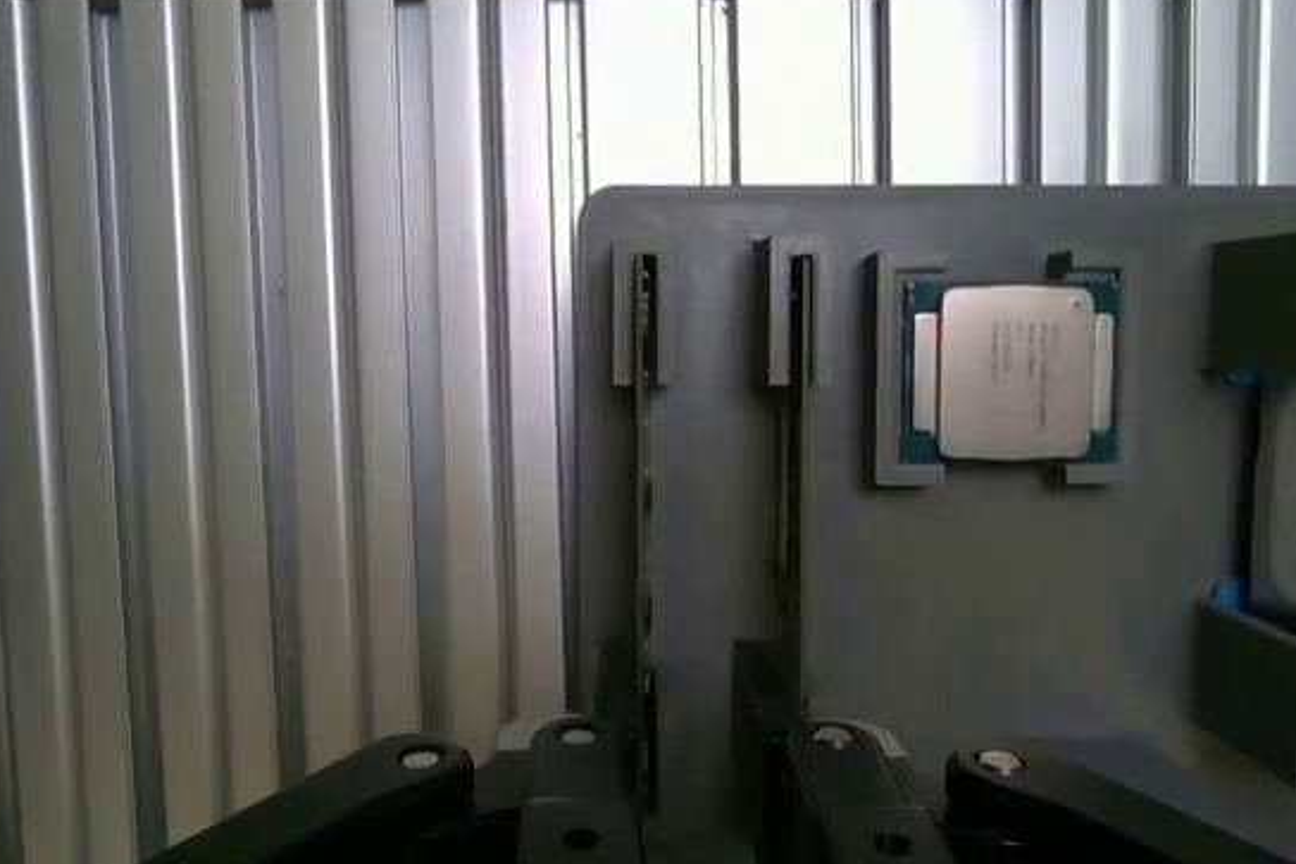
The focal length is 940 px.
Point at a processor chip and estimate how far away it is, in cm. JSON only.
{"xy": [1016, 341], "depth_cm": 22.7}
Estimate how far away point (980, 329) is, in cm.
22.7
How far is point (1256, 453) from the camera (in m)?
0.24
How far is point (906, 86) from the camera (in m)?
0.25
